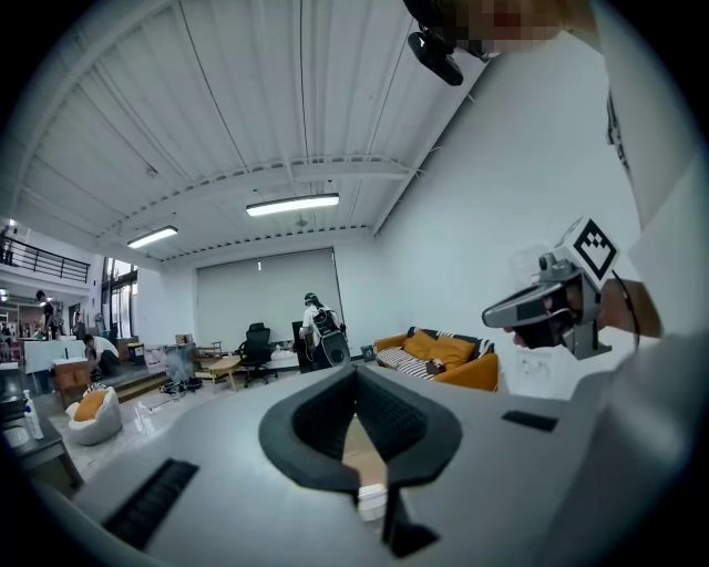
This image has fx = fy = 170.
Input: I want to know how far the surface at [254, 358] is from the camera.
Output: roughly 291.9 cm
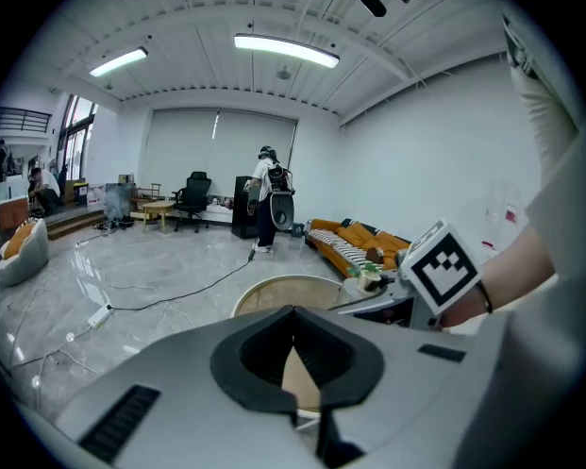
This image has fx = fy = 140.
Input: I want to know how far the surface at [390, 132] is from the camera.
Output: roughly 169.2 cm
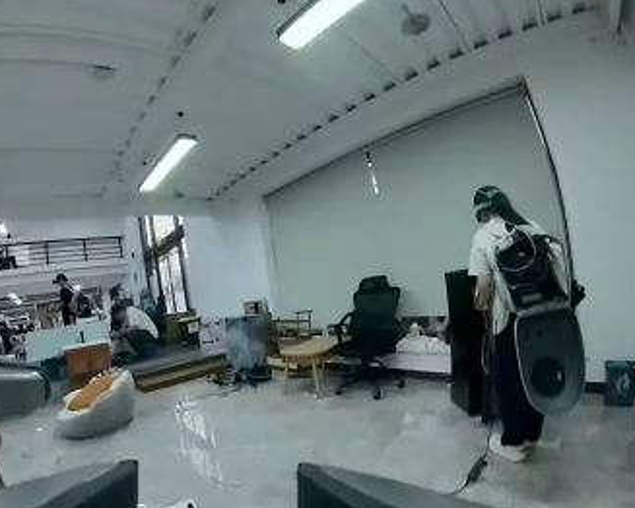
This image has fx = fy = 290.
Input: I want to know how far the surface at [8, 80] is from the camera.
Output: roughly 130.8 cm
